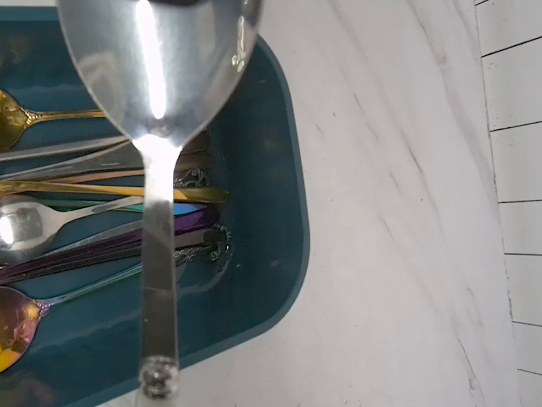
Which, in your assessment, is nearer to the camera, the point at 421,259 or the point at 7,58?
the point at 7,58

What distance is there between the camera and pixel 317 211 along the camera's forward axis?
1.195 feet

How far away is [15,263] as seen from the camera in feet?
0.646

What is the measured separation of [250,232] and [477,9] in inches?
16.09

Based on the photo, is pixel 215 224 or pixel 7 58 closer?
pixel 7 58

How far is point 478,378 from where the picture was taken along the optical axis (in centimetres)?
50.9

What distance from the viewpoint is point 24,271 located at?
7.84 inches

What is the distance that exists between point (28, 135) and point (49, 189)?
31 millimetres

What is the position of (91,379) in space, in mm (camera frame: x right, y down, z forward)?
(-87, 80, 185)

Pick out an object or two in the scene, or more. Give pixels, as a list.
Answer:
- spoon (155, 81)

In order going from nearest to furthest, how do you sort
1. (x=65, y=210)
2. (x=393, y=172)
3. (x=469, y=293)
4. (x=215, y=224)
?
1. (x=65, y=210)
2. (x=215, y=224)
3. (x=393, y=172)
4. (x=469, y=293)

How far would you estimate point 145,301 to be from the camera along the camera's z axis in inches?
3.34

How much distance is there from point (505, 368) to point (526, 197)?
7.01 inches

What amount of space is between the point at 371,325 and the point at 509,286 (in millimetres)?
258

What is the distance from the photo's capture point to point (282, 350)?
33.2 cm

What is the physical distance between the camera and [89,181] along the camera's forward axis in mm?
226

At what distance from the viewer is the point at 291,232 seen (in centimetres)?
26.5

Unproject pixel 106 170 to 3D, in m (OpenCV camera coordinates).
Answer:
(-0.096, -0.018, 0.232)
